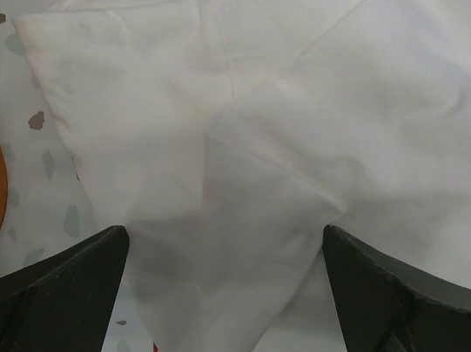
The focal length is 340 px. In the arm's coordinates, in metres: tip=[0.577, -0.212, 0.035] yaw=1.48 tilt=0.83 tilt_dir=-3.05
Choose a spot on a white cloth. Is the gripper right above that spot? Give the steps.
White cloth: at (351, 98)
Going straight down, the gripper lands at: (225, 232)
Gap right in the image ≈ 0.055 m
Gap up in the image ≈ 0.059 m
Image right, in the arm's axes = (cos(yaw), sin(yaw)) = (cos(1.48), sin(1.48)) = (0.091, 0.996)
Image up, in the arm's axes = (-sin(yaw), cos(yaw)) = (-0.996, 0.091)
Move = gap right × image right + gap up × image up = 0.055 × (0.091, 0.996) + 0.059 × (-0.996, 0.091) = (-0.054, 0.060) m
New position = tip + move = (0.577, -0.212) + (-0.054, 0.060) = (0.523, -0.152) m
Distance to move = √((-0.054)² + 0.060²) = 0.081 m
Lined up (within 0.02 m)? 0.081 ≥ 0.02, so no
